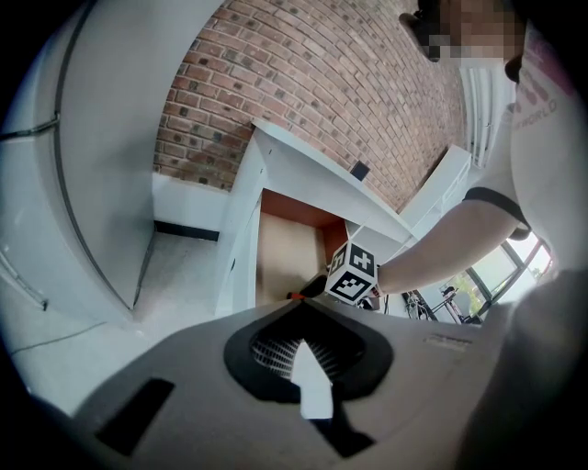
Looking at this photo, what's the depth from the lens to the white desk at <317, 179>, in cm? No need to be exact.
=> Roughly 23 centimetres.
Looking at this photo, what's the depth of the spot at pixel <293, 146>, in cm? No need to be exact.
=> Roughly 14 centimetres.
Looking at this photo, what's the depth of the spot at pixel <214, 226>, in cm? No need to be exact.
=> Roughly 77 centimetres.
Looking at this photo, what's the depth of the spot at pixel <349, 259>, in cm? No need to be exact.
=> Roughly 21 centimetres.
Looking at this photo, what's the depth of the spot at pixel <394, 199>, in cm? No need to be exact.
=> Roughly 133 centimetres.
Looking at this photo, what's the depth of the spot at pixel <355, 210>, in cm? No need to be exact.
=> Roughly 33 centimetres.
